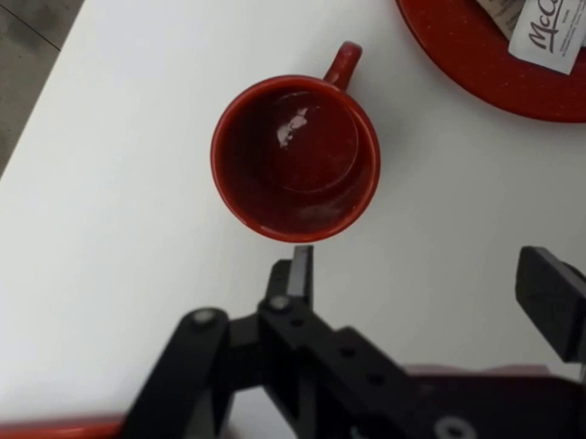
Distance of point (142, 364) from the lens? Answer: 403 millimetres
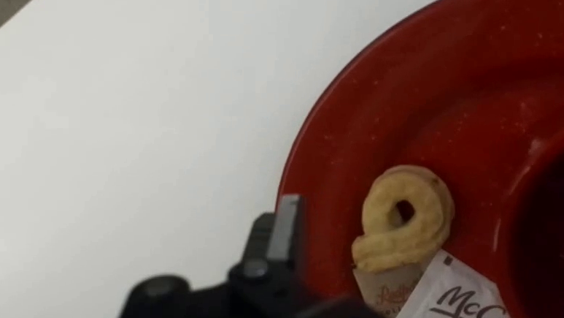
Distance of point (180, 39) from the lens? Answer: 286 millimetres
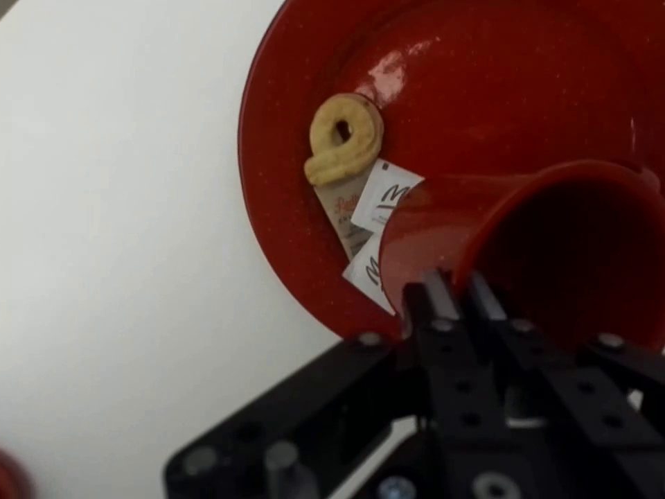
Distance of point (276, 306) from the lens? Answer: 357 millimetres
